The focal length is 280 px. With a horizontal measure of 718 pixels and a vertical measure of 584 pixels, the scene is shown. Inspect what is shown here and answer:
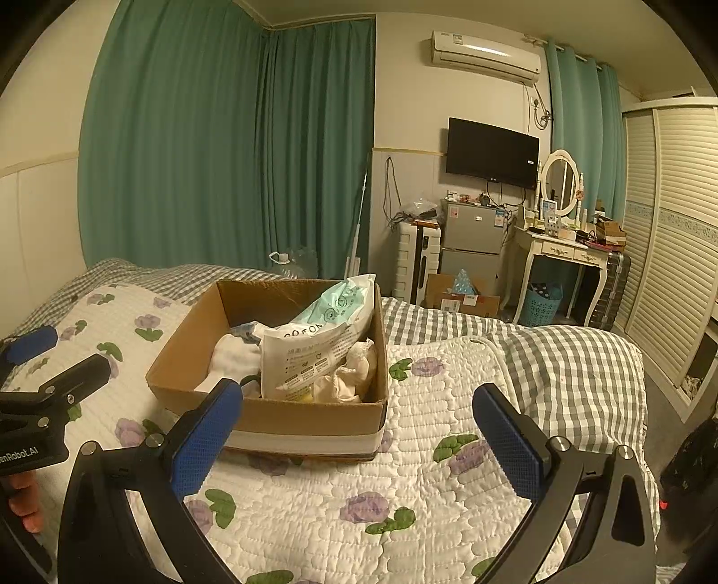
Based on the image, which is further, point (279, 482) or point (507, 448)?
point (279, 482)

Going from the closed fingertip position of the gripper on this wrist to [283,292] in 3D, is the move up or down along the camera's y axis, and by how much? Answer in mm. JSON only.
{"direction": "up", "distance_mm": 48}

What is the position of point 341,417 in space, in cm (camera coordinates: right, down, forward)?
(-1.3, 9.1, 20.4)

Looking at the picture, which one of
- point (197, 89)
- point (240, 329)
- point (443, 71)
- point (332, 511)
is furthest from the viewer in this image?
point (443, 71)

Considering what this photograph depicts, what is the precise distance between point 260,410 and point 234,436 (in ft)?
0.196

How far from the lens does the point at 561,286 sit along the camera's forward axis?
1704mm

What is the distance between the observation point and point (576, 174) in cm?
146.0

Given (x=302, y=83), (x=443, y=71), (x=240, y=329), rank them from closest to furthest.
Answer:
(x=240, y=329)
(x=443, y=71)
(x=302, y=83)

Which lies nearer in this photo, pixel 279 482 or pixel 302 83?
pixel 279 482

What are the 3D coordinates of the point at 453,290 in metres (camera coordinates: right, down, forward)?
(0.541, -0.063, 1.521)

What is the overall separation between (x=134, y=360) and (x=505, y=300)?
221.6 cm

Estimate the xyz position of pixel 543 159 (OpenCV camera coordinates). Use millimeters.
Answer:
(1417, -1089, 1564)

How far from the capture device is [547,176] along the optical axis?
1575 millimetres

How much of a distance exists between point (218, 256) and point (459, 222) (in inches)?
61.84

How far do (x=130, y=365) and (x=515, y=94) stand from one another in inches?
99.77

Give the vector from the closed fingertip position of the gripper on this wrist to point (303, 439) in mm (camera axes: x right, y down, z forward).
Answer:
(-50, 85, 91)

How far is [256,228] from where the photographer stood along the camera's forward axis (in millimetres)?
2106

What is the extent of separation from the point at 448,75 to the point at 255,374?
2.277 m

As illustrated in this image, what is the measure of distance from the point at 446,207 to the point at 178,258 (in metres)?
1.610

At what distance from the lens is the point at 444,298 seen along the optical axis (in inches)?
57.21

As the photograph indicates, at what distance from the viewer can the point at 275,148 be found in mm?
1937

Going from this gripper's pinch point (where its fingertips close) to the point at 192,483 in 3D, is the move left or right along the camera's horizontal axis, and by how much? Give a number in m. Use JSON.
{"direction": "left", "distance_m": 0.049}

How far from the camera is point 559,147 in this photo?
4.773 feet

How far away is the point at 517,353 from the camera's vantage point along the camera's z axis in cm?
30.7

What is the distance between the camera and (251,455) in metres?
0.253

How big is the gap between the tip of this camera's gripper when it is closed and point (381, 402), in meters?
0.082

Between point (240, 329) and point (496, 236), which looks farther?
point (496, 236)
